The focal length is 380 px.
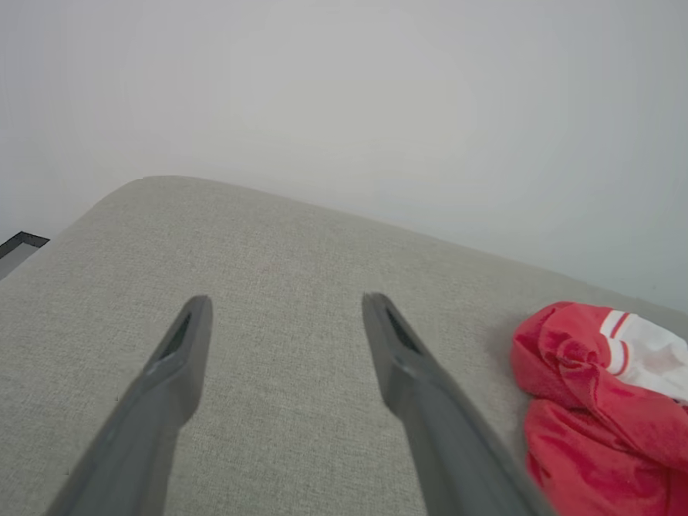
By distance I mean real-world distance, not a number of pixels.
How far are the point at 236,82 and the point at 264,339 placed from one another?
0.441 m

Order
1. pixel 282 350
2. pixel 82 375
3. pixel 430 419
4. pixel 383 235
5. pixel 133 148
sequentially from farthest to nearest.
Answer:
pixel 133 148 → pixel 383 235 → pixel 282 350 → pixel 82 375 → pixel 430 419

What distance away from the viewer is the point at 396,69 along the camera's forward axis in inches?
21.67

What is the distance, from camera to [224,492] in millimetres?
204

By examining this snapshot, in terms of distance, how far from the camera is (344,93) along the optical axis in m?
0.567

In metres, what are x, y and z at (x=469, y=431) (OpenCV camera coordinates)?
(0.021, 0.030, 0.069)

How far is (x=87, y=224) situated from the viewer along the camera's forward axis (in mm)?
352

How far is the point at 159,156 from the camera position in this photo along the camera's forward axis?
0.627m

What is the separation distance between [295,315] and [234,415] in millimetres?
98

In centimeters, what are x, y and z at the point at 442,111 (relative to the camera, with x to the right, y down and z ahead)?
(14.6, -22.1, 58.6)

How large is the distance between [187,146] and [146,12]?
0.204 meters

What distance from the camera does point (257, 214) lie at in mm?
438

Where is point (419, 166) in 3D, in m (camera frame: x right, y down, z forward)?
(0.121, -0.148, 0.633)

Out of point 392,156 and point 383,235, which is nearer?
point 383,235

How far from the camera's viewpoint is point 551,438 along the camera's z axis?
26.1cm

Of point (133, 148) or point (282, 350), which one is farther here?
point (133, 148)

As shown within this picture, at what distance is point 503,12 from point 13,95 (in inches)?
31.16

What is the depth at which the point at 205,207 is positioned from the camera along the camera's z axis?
426 millimetres

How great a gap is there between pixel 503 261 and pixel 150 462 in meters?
0.483

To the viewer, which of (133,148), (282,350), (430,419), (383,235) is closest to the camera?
(430,419)

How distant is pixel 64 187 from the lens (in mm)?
664

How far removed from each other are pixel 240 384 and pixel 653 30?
2.242 ft

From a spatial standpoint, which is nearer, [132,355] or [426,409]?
[426,409]
